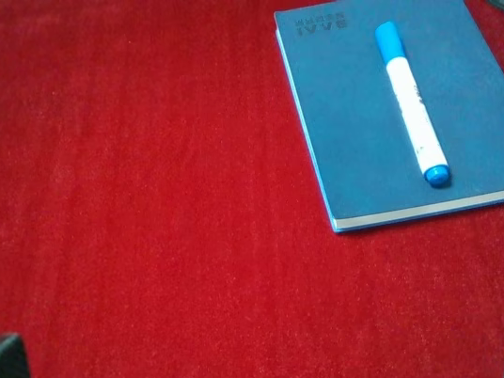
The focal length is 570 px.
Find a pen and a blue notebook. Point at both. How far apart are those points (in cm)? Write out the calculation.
Pen: pixel (433, 164), depth: about 37.5 cm
Blue notebook: pixel (372, 183), depth: about 38.8 cm
Offset across the image: about 3.8 cm
Depth offset = 38.8 - 37.5 = 1.3 cm
Straight-line distance = sqrt(offset across the image^2 + depth offset^2) = sqrt(3.8^2 + 1.3^2) = 4.0 cm
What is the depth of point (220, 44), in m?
0.482
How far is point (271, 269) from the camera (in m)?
0.376
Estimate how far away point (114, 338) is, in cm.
36.0
